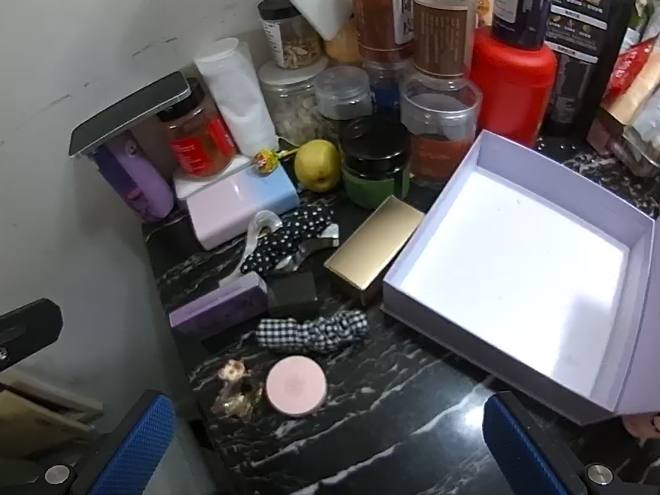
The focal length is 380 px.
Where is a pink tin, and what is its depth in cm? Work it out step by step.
Location: (295, 386)
Endpoints: (267, 400), (323, 372)
Size in the image = sqrt((323 - 267)^2 + (400 - 372)^2) = 63 px
Physical size: about 5.3 cm
Distance from the camera = focal length * physical size / size in the image = 380 * 5.3 / 63 = 32.0 cm
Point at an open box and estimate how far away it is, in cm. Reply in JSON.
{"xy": [519, 256], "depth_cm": 34.4}
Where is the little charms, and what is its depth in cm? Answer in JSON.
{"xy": [232, 389], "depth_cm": 30.1}
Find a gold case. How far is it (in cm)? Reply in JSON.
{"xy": [375, 246], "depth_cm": 33.3}
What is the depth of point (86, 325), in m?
0.57
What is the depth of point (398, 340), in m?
0.33
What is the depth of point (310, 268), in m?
0.38
